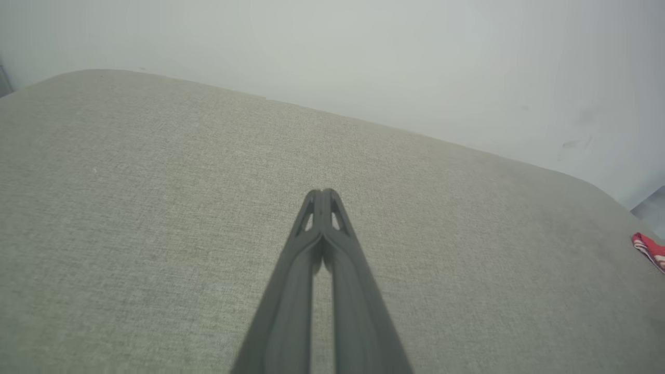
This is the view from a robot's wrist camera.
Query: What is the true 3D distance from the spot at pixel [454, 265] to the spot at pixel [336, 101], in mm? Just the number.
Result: 471
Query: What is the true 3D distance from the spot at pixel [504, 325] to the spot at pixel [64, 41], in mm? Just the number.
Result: 896
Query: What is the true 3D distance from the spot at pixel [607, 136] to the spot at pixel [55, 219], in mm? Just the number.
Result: 1099
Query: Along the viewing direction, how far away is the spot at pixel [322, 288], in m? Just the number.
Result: 0.187
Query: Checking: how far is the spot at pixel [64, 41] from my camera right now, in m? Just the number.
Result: 0.525
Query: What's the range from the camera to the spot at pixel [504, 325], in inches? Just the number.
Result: 8.1
